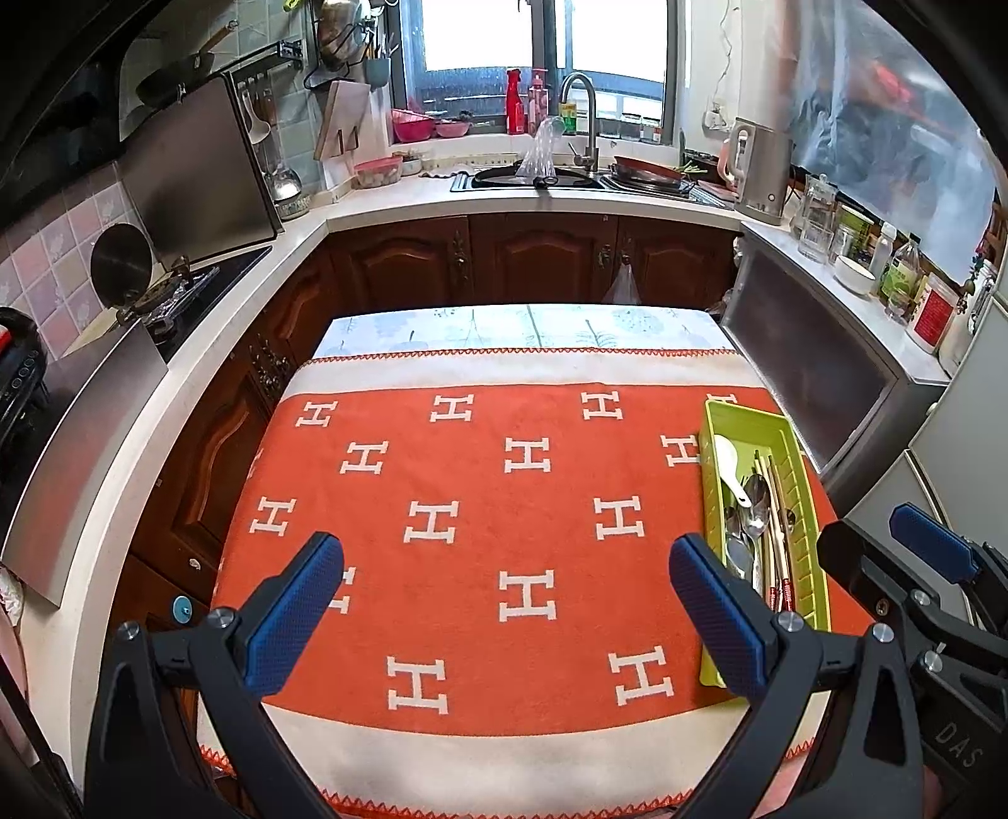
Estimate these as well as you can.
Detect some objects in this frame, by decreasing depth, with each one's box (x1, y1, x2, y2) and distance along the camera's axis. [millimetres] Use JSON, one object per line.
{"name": "silver faucet", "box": [560, 72, 598, 173], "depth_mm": 1029}
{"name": "red bottle", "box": [506, 69, 525, 135], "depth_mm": 998}
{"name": "electric kettle", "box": [726, 118, 793, 226], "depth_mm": 687}
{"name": "green plastic basket", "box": [700, 399, 830, 687], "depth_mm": 384}
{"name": "white plastic spoon", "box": [714, 435, 752, 509], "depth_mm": 368}
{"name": "metal spoon", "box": [741, 472, 770, 544], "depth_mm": 305}
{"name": "metal spoon", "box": [725, 506, 754, 580], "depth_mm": 277}
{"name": "orange tablecloth", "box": [214, 351, 777, 816], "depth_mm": 274}

